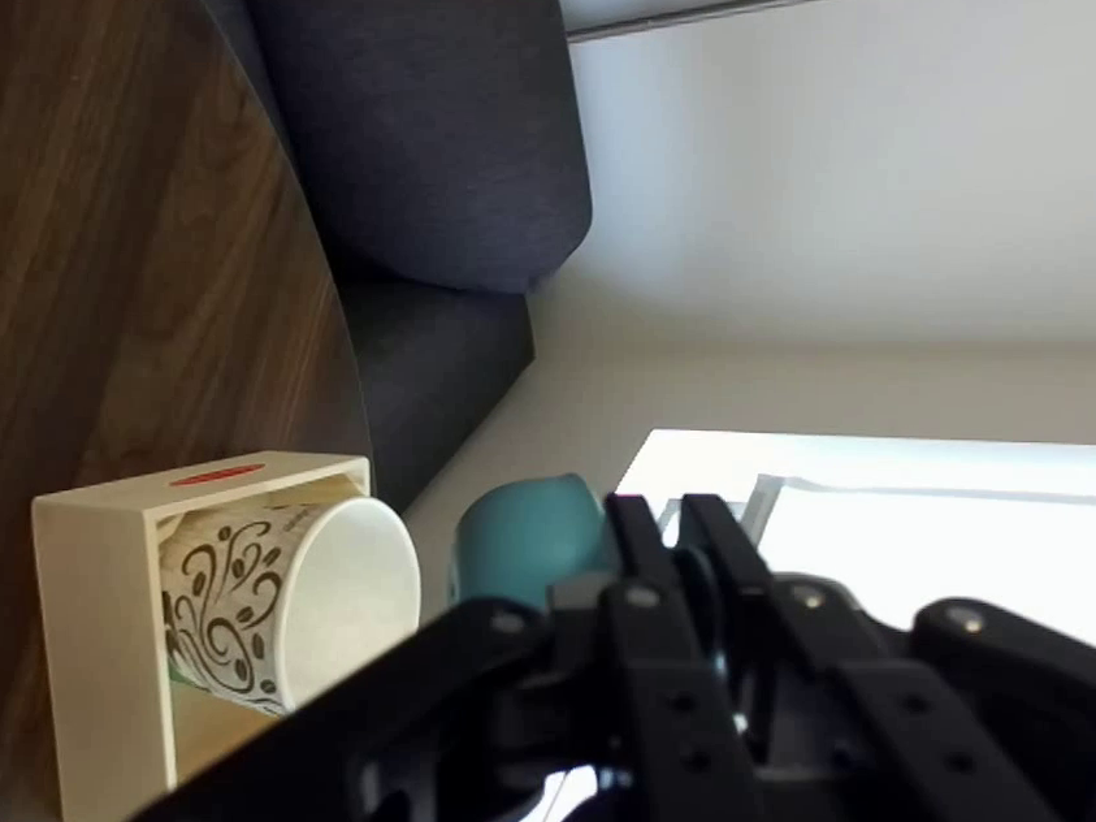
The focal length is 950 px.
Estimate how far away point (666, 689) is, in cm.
9.9
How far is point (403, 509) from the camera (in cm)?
146.6
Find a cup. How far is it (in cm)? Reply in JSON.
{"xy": [289, 578], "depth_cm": 31.5}
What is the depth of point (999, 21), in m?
1.316
